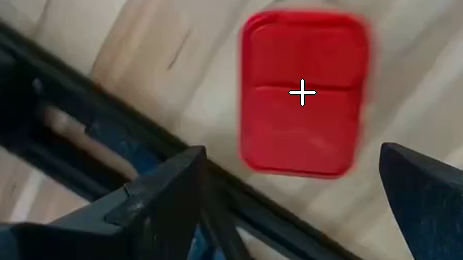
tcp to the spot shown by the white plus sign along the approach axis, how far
1 inch

